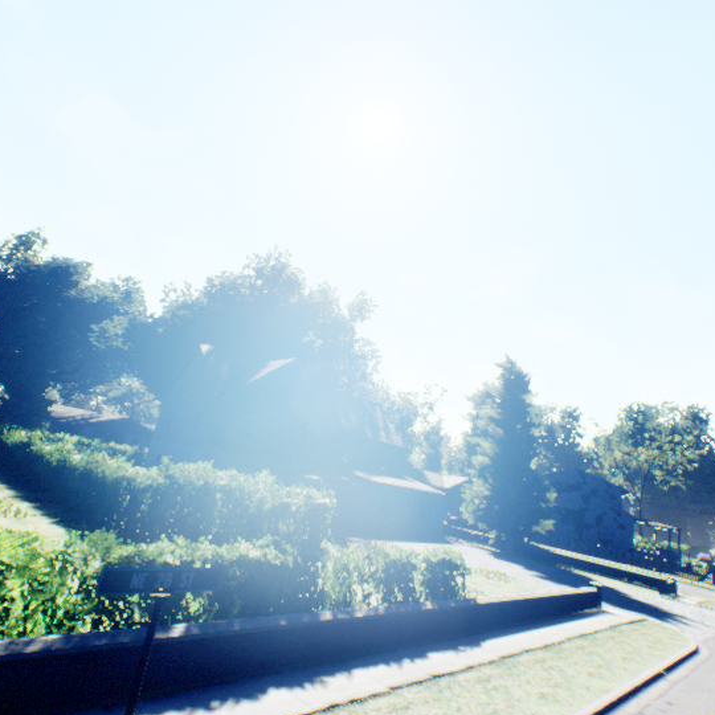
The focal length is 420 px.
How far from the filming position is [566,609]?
16431 millimetres

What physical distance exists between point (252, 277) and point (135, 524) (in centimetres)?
4120

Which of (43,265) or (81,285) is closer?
(43,265)

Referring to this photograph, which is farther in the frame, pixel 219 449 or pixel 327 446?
pixel 327 446

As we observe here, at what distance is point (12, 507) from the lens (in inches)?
640

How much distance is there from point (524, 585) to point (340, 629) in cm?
1586

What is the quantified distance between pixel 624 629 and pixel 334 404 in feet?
88.5

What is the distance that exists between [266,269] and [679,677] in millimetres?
49461

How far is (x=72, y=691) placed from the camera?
546cm

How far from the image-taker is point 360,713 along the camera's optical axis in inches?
263

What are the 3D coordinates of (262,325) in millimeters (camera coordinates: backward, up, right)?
(-50358, 3950, -11479)

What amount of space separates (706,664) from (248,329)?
43.9 m

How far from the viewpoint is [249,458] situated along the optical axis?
2630 centimetres

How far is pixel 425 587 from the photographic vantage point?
474 inches

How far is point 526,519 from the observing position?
34.2 meters

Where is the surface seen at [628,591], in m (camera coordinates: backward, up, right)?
(-25.98, -13.54, 15.67)

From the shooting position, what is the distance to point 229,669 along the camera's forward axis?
6.98 metres

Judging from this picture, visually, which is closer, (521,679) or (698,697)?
(521,679)

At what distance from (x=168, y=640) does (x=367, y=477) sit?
2590cm

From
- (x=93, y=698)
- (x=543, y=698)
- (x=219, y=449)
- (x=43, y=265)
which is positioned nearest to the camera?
(x=93, y=698)

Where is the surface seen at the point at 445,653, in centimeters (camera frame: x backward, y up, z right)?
(-989, -660, 194)

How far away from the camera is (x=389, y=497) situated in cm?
3244

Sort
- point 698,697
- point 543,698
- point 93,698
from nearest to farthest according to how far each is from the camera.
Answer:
point 93,698 → point 543,698 → point 698,697
